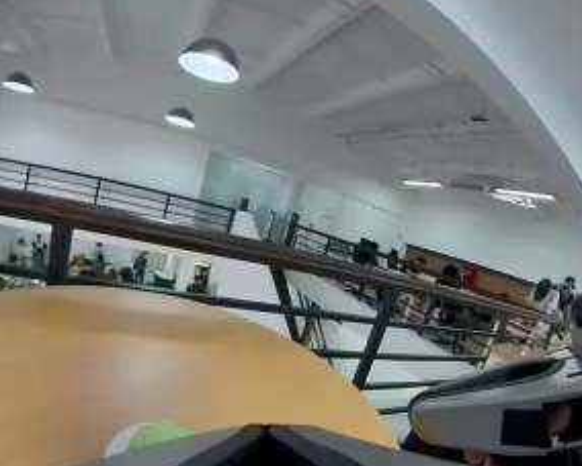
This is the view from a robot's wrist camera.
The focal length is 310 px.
camera range to the surface at (501, 138)	4.63 meters
distant one of the surface at (378, 72), the surface at (35, 393)	the surface at (378, 72)
larger camera distance the surface at (169, 276) or the surface at (199, 167)	the surface at (199, 167)
